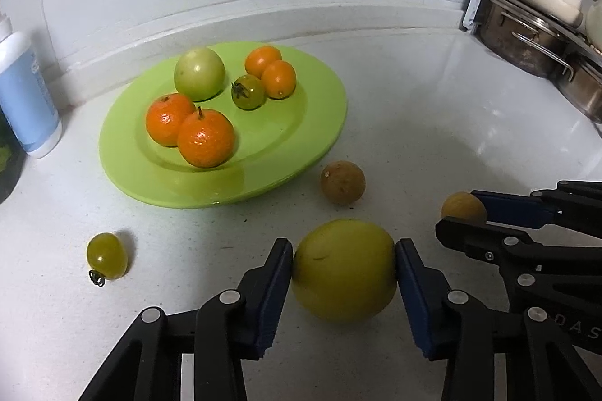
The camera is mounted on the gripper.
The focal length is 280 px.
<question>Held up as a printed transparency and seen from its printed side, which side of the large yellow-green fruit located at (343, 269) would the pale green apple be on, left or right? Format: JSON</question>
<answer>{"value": "left"}</answer>
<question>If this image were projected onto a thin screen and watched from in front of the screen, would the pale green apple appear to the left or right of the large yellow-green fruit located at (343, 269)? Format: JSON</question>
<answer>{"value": "left"}</answer>
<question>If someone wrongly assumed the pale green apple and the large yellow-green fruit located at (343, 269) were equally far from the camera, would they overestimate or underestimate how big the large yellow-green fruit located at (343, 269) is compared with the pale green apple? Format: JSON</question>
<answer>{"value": "overestimate"}</answer>
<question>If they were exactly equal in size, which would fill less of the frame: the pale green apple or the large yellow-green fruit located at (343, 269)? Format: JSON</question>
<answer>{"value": "the pale green apple"}</answer>
